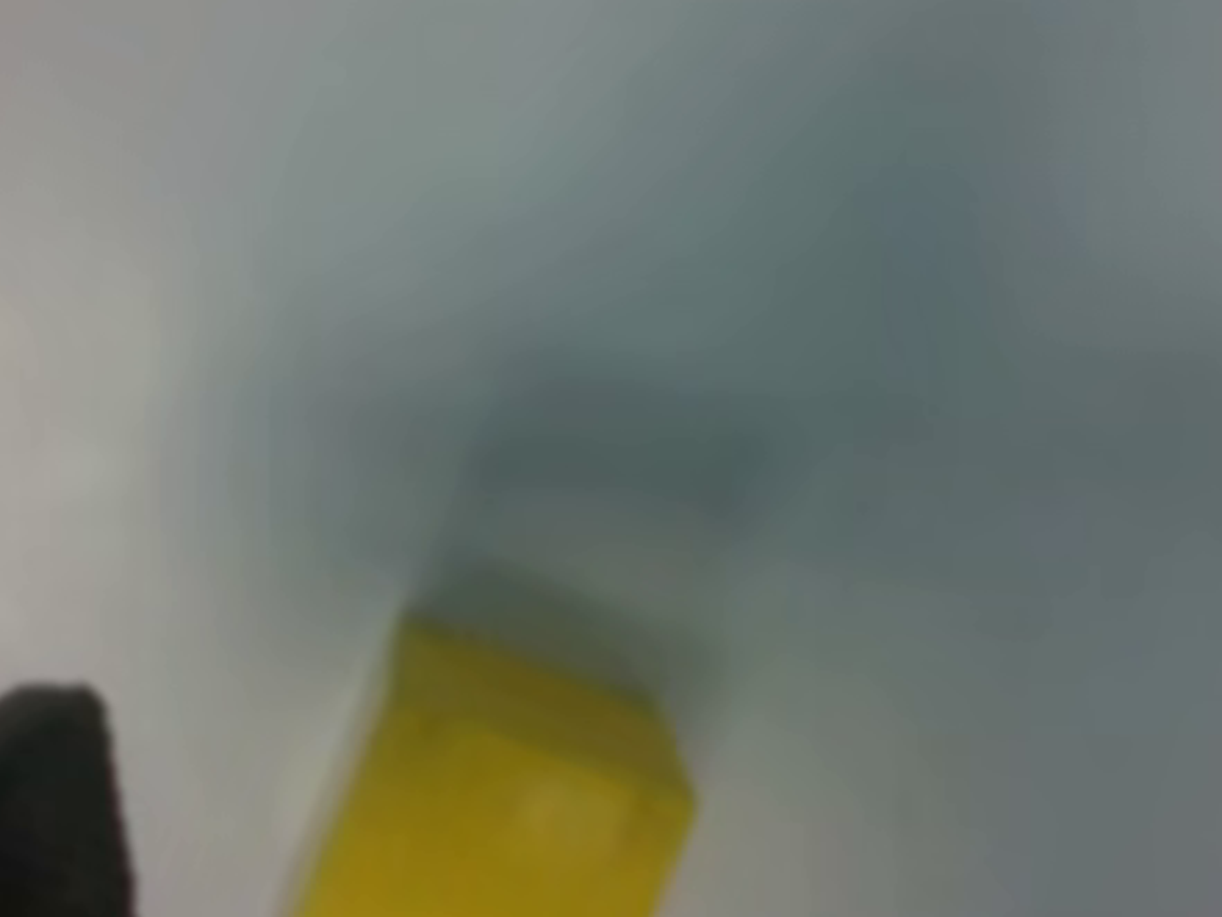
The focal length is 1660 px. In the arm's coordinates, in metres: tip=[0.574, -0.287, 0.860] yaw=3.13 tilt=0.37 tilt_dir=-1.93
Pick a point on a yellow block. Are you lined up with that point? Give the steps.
Yellow block: at (519, 807)
Spot straight below the gripper: (598, 528)
Offset right in the picture ≈ -0.013 m
Offset up in the picture ≈ -0.026 m
Picture right, in the arm's axes = (cos(yaw), sin(yaw)) = (cos(3.13), sin(3.13)) = (-1.000, 0.012)
Picture up, in the arm's axes = (-sin(yaw), cos(yaw)) = (-0.012, -1.000)
Move = offset right * picture right + offset up * picture up = -0.013 * (-1.000, 0.012) + (-0.026) * (-0.012, -1.000) = (0.013, 0.026) m
Goal = tip + move = (0.574, -0.287) + (0.013, 0.026) = (0.587, -0.261) m
Distance to move = sqrt(0.013^2 + 0.026^2) = 0.029 m
Lined up (within 0.02 m)? 0.029 >= 0.02, so no
